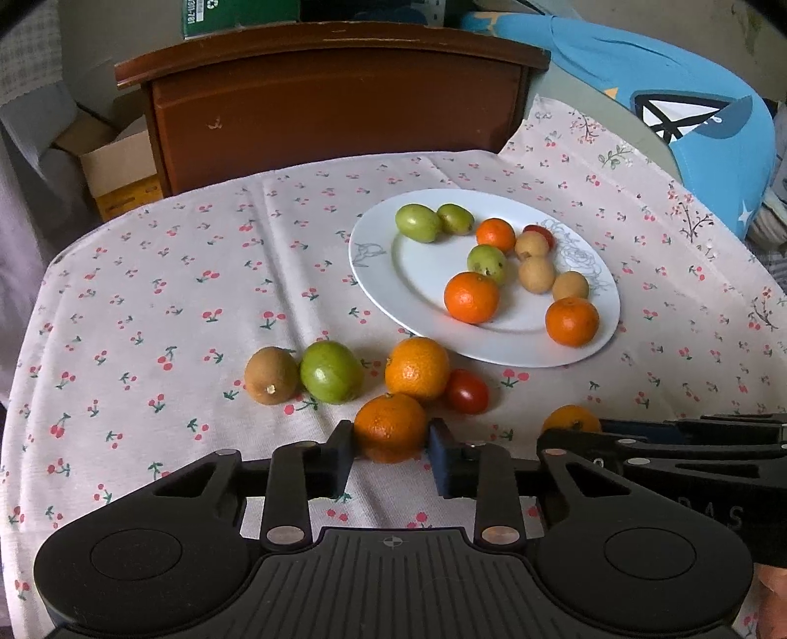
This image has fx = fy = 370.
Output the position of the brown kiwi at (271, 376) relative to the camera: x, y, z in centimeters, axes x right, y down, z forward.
(-5.7, 1.7, 16.3)
